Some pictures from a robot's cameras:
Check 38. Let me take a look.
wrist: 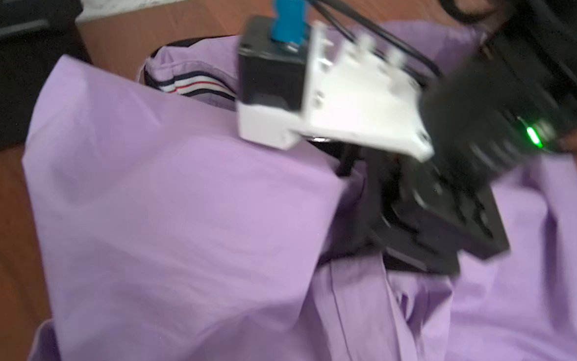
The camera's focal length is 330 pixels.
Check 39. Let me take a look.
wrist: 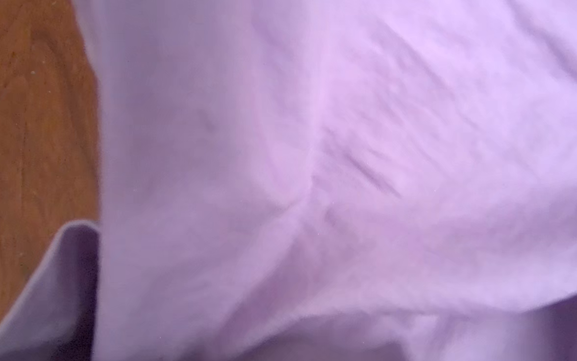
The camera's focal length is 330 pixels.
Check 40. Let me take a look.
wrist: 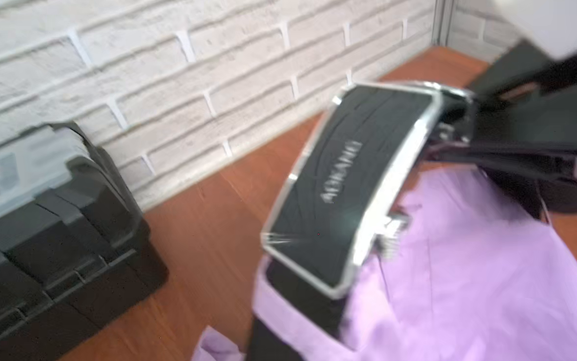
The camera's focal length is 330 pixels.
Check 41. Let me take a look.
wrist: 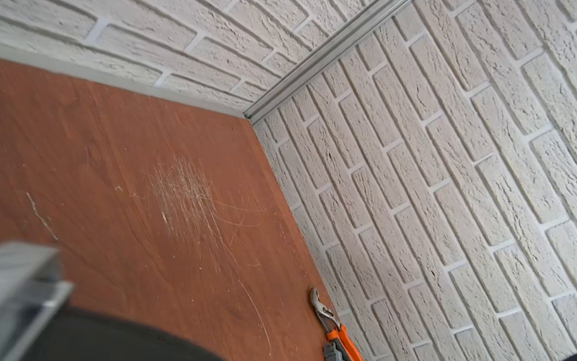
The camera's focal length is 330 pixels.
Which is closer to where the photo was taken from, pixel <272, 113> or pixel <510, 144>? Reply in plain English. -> For pixel <272, 113> versus pixel <510, 144>, closer to the camera is pixel <510, 144>.
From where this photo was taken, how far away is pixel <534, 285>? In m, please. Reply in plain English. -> The image puts pixel <534, 285> at a depth of 0.567 meters.
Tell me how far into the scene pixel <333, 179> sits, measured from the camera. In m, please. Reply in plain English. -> The z-distance from the camera to pixel <333, 179> is 0.758 meters.
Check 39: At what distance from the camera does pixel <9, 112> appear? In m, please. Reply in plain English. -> The depth of pixel <9, 112> is 0.154 meters.
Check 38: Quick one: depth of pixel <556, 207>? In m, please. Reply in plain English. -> Seen from the camera, pixel <556, 207> lies at a depth of 0.219 meters.
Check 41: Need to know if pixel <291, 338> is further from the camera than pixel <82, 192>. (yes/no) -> yes
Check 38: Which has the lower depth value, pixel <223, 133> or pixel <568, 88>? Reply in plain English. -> Of pixel <223, 133> and pixel <568, 88>, the one in front from the camera's view is pixel <568, 88>.
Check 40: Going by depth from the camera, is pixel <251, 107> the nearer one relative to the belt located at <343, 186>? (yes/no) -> no
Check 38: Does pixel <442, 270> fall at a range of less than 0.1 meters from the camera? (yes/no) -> no
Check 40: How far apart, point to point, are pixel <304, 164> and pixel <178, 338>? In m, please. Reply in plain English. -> Pixel <178, 338> lies at a distance from pixel <304, 164> of about 0.357 meters.
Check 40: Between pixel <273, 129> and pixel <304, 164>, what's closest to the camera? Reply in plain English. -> Weighing pixel <273, 129> against pixel <304, 164> for camera distance, the nearer is pixel <304, 164>.
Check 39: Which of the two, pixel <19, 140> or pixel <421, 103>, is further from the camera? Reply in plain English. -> Comparing how far pixel <19, 140> and pixel <421, 103> are from the camera, the farther is pixel <19, 140>.
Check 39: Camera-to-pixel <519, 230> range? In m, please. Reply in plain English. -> As far as I can tell, pixel <519, 230> is 0.084 meters from the camera.
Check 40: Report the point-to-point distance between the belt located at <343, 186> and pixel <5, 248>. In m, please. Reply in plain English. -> The Euclidean distance from the belt located at <343, 186> to pixel <5, 248> measures 0.349 meters.
